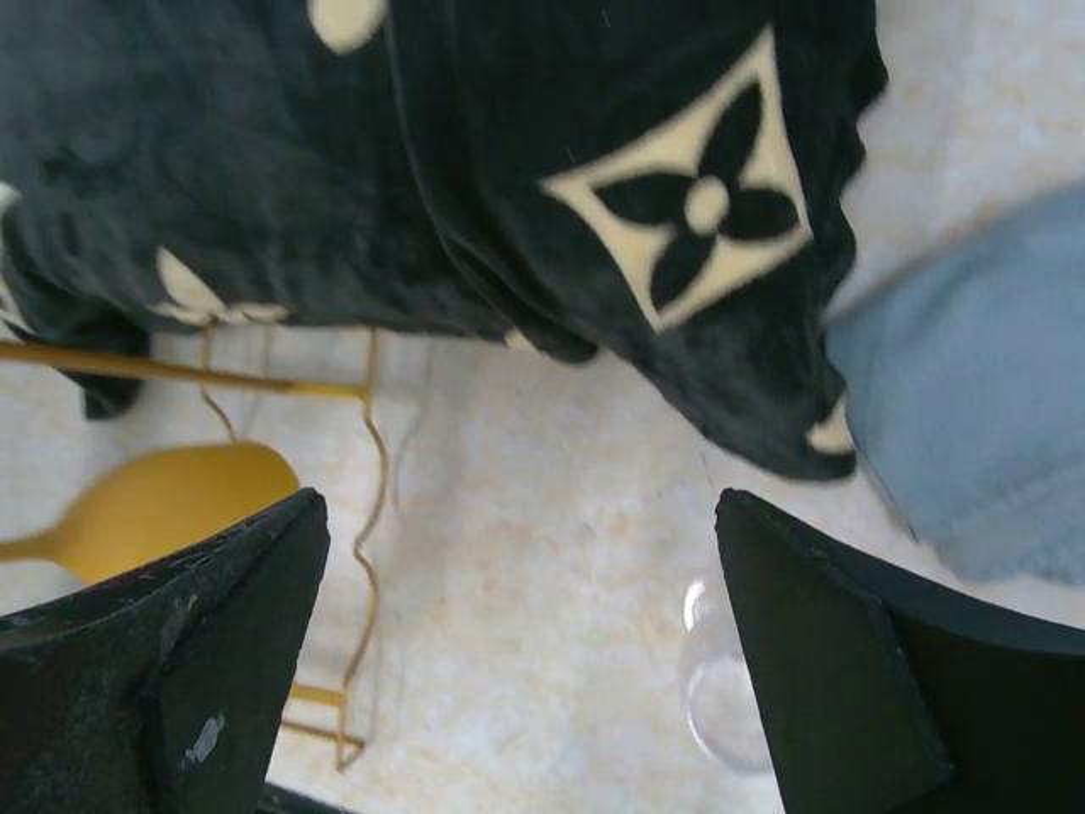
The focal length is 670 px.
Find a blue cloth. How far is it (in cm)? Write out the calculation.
Position in the image: (962, 363)
Edges: (956, 246), (956, 574)
Size in the image = 574 - 246 = 328 px
Physical size ≈ 21.1 cm
Distance = focal length * physical size / size in the image = 670 * 21.1 / 328 = 43.1 cm
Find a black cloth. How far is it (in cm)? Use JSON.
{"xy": [567, 177], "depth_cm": 33.2}
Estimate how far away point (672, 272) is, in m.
0.340
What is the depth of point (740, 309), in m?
0.344
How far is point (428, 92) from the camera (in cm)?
32.7
